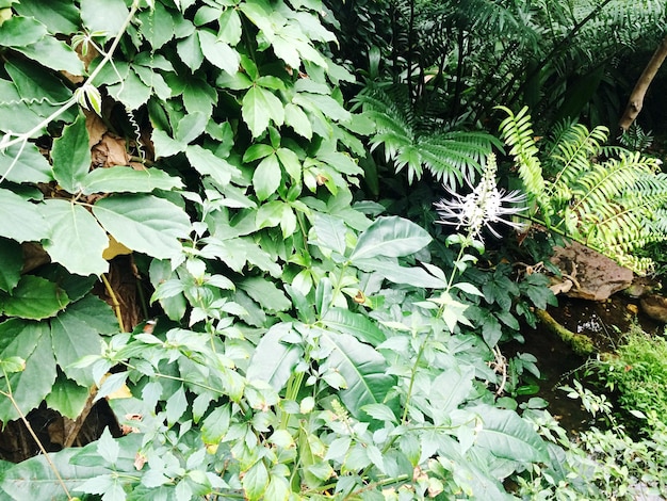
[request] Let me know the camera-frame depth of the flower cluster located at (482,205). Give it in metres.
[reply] About 0.765 m
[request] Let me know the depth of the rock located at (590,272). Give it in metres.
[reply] About 2.194 m
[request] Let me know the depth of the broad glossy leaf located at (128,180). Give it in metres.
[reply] About 0.853 m
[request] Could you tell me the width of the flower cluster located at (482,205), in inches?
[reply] About 4.9 in
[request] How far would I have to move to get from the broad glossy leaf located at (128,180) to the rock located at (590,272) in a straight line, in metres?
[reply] About 1.922 m
